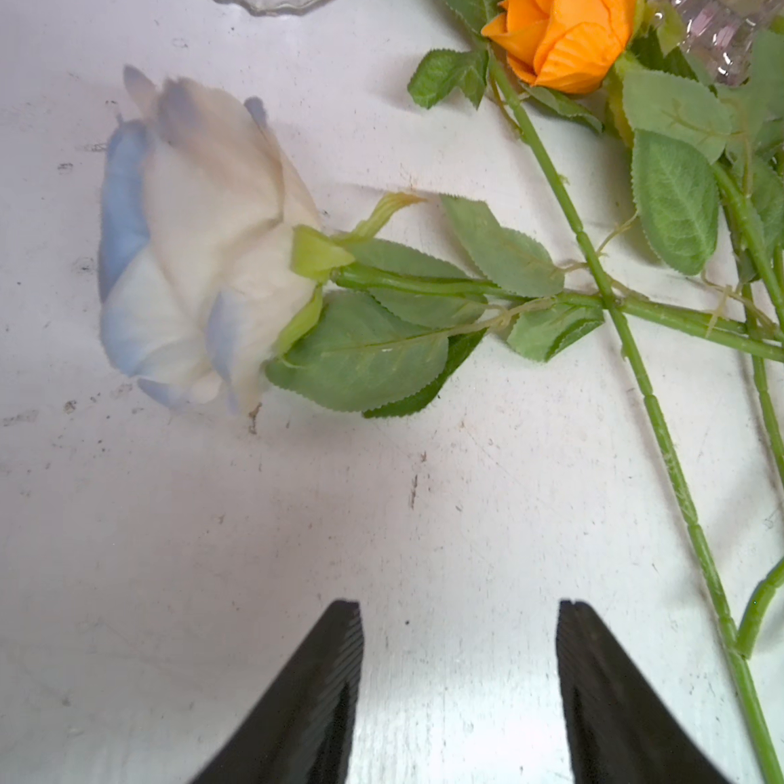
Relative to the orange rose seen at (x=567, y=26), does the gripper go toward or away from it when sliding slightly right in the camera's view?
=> toward
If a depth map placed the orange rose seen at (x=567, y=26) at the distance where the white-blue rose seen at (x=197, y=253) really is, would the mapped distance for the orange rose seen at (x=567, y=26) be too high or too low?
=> too low
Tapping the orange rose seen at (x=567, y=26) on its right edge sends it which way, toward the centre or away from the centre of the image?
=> toward the centre
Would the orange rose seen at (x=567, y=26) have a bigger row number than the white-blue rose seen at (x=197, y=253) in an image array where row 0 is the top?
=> no
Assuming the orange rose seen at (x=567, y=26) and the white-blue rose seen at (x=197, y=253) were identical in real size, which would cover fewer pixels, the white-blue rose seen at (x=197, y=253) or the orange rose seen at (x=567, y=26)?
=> the orange rose
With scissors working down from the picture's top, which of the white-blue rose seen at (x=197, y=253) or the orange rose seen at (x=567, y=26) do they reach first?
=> the orange rose
